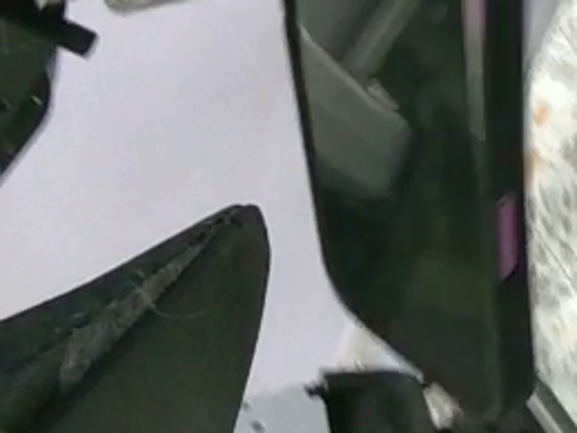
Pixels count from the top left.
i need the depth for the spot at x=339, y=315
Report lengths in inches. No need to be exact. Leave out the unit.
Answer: 36
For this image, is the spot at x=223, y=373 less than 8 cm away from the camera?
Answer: No
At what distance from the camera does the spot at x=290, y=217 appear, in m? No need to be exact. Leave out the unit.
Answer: 0.85
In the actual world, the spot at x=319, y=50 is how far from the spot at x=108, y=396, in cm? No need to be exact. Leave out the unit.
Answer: 13
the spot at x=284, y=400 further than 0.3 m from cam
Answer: Yes
